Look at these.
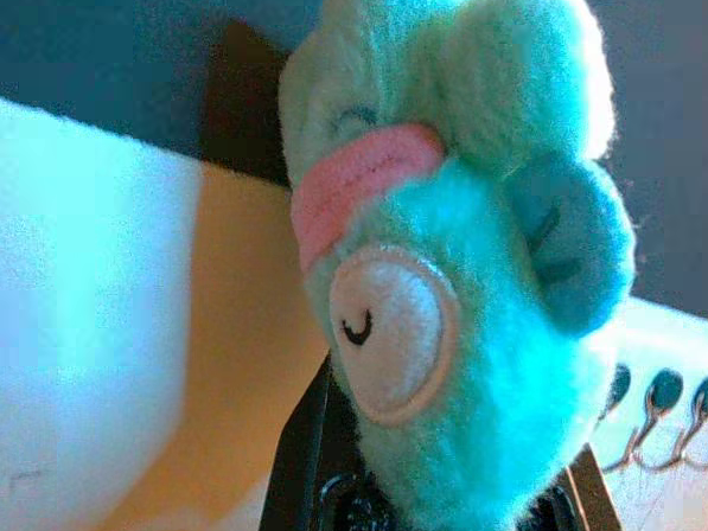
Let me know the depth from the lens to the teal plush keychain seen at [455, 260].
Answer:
approx. 5.6 cm
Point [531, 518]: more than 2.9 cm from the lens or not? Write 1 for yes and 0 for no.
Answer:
1
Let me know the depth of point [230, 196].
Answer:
approx. 9.6 cm
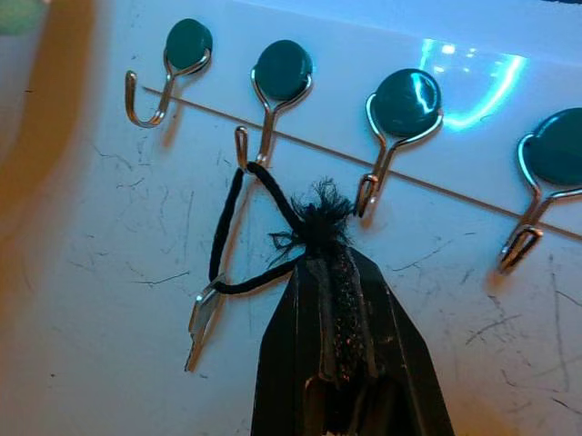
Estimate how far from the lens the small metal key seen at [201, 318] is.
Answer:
approx. 13.6 cm
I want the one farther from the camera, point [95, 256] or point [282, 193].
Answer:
point [95, 256]
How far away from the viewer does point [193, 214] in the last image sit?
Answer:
approx. 14.7 cm
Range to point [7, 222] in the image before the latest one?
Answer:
approx. 7.9 cm
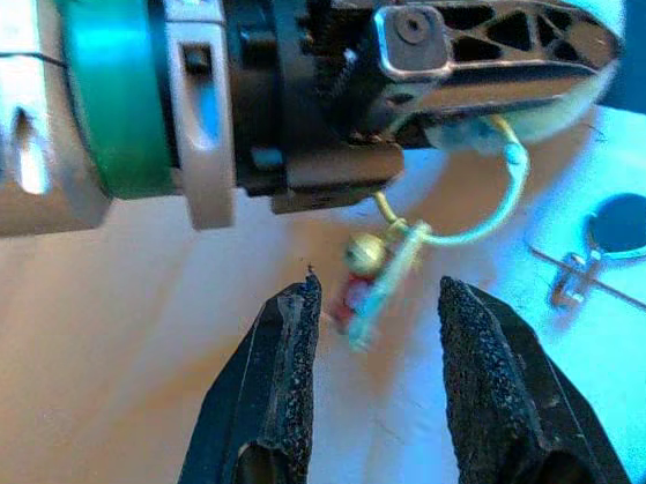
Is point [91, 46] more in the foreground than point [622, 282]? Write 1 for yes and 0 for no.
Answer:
1
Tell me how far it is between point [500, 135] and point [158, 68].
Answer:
approx. 8.6 cm
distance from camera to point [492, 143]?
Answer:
approx. 12.6 cm
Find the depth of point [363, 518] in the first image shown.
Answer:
approx. 6.0 cm
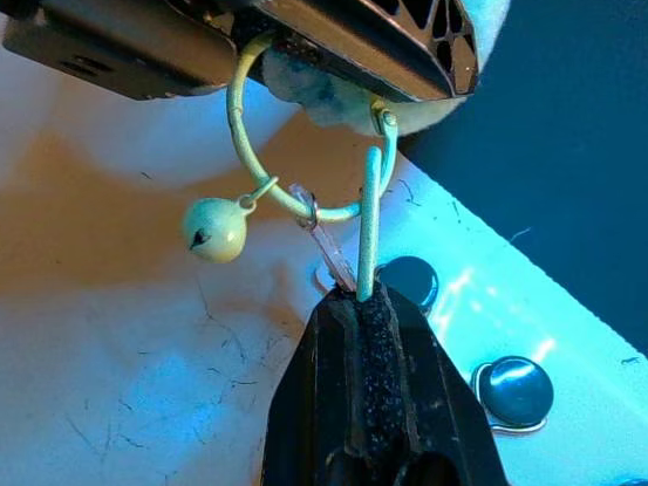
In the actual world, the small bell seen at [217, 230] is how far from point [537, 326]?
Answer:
approx. 10.1 cm
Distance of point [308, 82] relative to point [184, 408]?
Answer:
approx. 9.6 cm
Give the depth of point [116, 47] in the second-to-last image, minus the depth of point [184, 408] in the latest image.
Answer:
-4.6 cm
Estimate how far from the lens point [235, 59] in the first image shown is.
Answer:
approx. 9.4 cm
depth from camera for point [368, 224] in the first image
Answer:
approx. 6.2 cm
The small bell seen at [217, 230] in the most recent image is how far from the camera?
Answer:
approx. 8.8 cm
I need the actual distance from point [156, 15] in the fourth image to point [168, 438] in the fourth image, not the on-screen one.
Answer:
approx. 11.1 cm
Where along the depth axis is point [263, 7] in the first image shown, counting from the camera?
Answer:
approx. 9.5 cm
